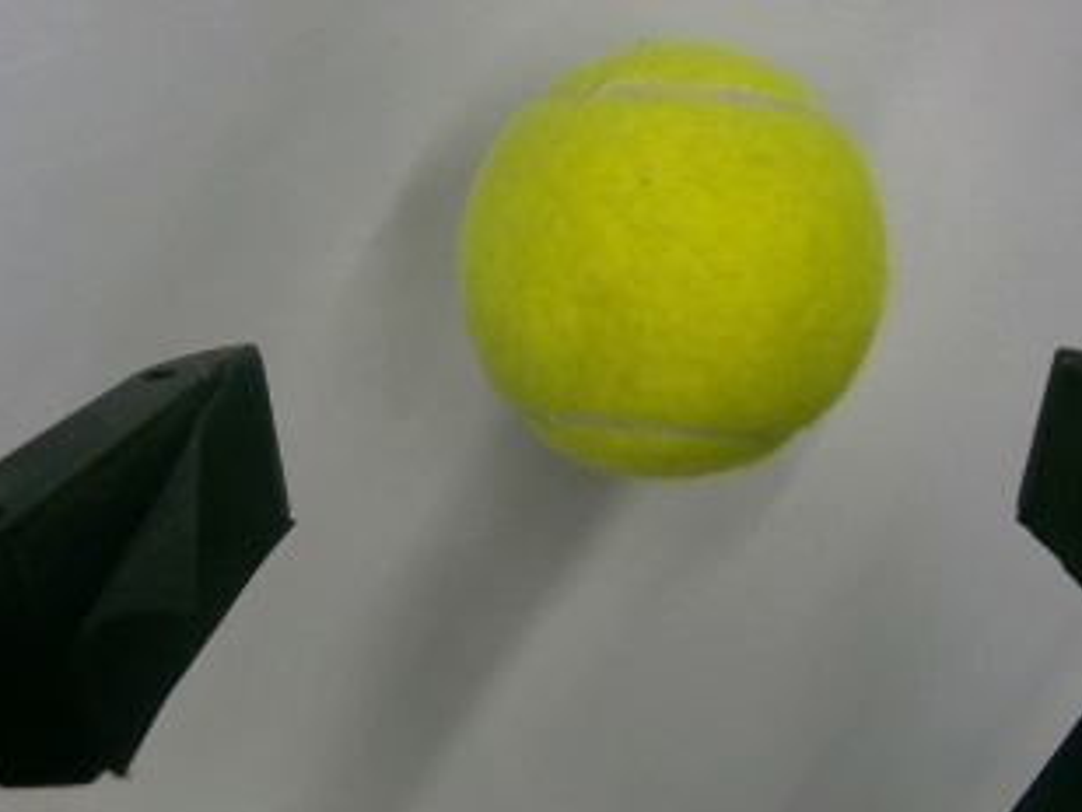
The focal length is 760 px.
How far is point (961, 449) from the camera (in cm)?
17.2
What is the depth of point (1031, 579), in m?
0.18
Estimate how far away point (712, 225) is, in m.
0.09
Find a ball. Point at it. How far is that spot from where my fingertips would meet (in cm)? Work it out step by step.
Where the fingertips would meet: at (653, 387), depth ≈ 10.8 cm
Ball: at (674, 257), depth ≈ 9.3 cm
Forward = object depth - fingertip depth = 9.3 - 10.8 = -1.5 cm
Right of the fingertips ≈ 0.2 cm
Down from the fingertips ≈ -1.5 cm
Straight-line distance = √(forward² + right² + down²) = √((-1.5)² + 0.2² + (-1.5)²) = 2.1 cm
